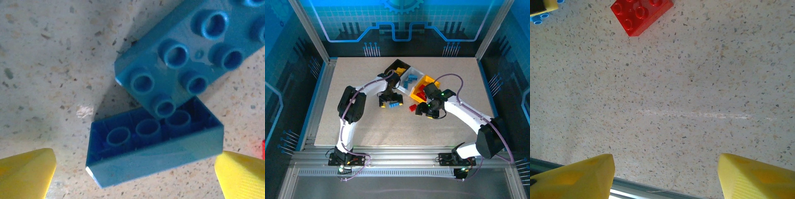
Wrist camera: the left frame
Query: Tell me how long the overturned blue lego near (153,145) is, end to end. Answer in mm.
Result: ~63 mm
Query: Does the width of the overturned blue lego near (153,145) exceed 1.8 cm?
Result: yes
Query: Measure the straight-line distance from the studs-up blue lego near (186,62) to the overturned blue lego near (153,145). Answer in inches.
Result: ~1.5 in
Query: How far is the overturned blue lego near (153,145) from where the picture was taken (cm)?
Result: ~7.3 cm
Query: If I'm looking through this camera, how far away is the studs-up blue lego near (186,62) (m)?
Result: ~0.061 m
